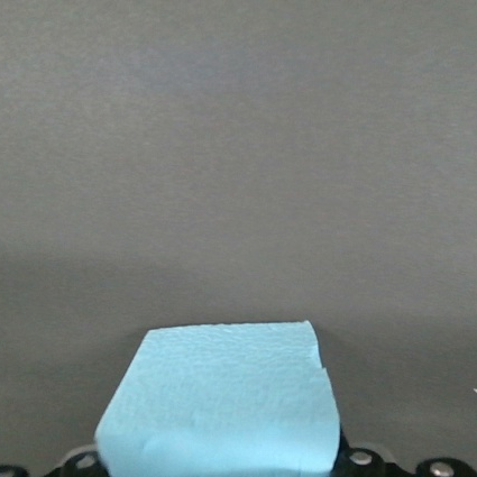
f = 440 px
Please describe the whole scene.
A light blue object with a slightly wrinkled, paper-like face sits at the bottom of the view, between black gripper parts with round metal screws. The rest of the photo is a plain grey surface with soft shadows around the object.
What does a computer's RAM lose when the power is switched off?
The data stored in it
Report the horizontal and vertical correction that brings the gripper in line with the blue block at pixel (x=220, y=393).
left by 0.002 m, up by 0.030 m
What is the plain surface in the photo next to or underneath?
The plain grey surface is behind and beneath the light blue object at the bottom of the view.
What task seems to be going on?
Holding or picking up an object with a gripper
